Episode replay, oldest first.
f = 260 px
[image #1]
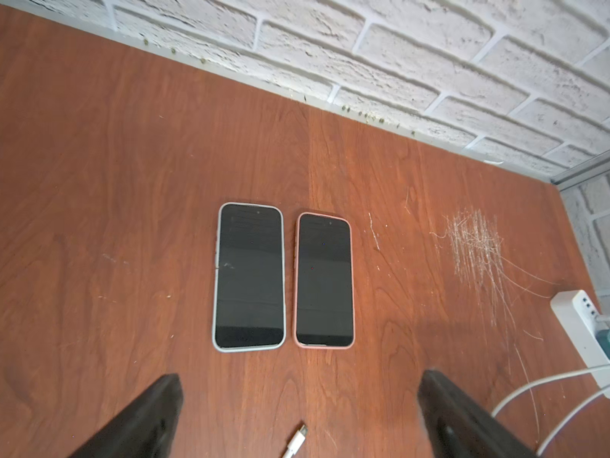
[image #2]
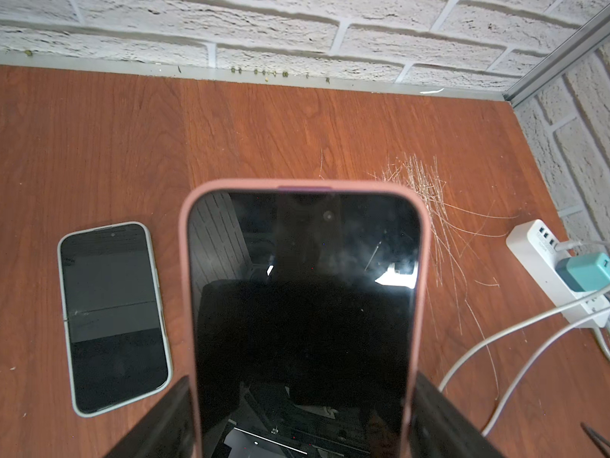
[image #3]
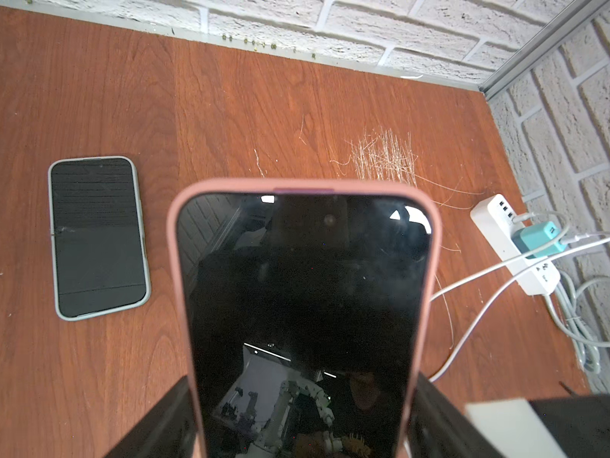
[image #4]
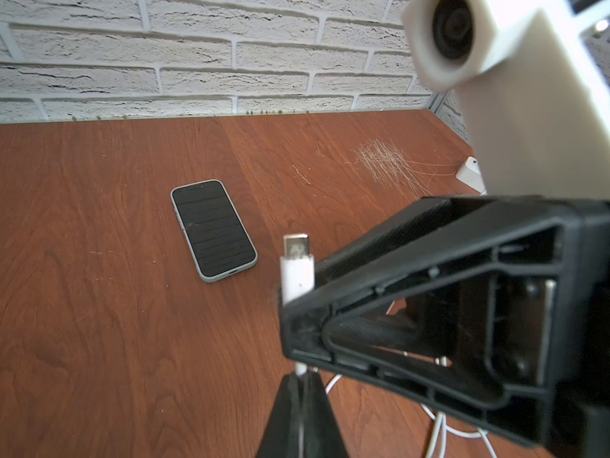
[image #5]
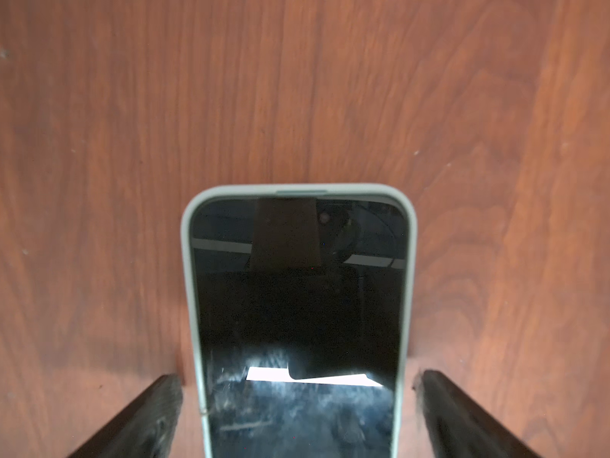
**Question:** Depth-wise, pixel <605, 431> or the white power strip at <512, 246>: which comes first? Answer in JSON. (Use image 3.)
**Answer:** {"estimate": "pixel <605, 431>"}

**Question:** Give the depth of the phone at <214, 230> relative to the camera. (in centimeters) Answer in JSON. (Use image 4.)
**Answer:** {"estimate_cm": 33.9}

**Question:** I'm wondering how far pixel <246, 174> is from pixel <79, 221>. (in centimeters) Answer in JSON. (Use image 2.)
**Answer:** {"estimate_cm": 17.3}

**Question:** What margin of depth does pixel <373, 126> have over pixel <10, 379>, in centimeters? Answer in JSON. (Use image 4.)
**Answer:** {"estimate_cm": 39.7}

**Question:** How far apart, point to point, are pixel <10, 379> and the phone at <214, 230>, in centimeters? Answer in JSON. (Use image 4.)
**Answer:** {"estimate_cm": 21.7}

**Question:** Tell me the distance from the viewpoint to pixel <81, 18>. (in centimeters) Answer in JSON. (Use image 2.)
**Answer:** {"estimate_cm": 28.3}

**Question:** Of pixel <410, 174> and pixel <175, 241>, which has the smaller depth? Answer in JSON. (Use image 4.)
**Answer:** {"estimate": "pixel <175, 241>"}

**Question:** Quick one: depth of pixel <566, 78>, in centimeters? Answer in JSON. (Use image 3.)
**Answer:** {"estimate_cm": 46.8}

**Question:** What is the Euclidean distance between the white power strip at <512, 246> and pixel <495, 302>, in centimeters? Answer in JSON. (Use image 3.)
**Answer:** {"estimate_cm": 8.6}

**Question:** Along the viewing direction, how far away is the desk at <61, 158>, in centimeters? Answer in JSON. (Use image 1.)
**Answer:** {"estimate_cm": 26.1}

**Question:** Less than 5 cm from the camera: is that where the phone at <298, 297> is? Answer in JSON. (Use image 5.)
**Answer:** {"estimate": false}

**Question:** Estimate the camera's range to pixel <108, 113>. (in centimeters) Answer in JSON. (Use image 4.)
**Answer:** {"estimate_cm": 46.0}

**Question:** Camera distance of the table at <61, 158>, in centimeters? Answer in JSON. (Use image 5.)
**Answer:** {"estimate_cm": 8.4}

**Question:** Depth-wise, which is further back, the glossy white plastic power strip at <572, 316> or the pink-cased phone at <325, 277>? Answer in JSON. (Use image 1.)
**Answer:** {"estimate": "glossy white plastic power strip"}

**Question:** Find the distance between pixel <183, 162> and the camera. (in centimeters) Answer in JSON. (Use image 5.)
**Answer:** {"estimate_cm": 8.7}

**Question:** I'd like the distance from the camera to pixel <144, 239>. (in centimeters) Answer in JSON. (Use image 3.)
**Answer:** {"estimate_cm": 26.5}

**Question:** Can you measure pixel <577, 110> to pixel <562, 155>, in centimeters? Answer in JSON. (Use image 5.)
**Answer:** {"estimate_cm": 1.5}

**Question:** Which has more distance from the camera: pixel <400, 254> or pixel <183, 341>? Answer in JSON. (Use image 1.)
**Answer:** {"estimate": "pixel <400, 254>"}

